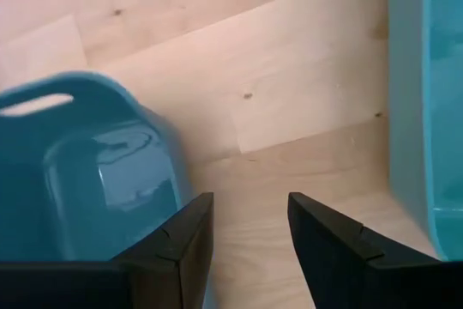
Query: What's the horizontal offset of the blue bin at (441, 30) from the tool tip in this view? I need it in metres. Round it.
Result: right: 0.12
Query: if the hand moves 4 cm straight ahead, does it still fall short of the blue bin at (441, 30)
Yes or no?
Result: yes
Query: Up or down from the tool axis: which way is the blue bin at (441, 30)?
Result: up
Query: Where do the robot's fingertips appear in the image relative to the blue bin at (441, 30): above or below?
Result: below
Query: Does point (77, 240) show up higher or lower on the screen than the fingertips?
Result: lower
